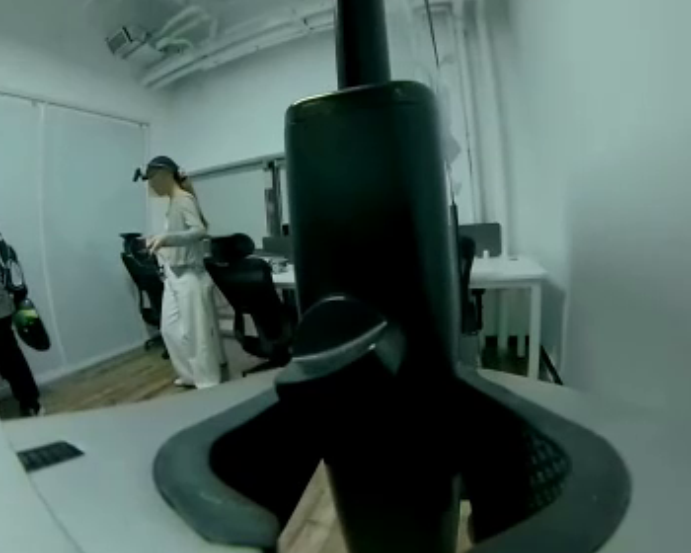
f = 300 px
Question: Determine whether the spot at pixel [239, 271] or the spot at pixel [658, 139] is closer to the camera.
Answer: spot at pixel [658, 139]

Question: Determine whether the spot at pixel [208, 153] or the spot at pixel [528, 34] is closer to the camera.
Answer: spot at pixel [528, 34]

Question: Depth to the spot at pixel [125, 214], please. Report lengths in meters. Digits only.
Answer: 2.79

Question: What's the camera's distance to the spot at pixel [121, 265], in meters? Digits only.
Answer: 2.79

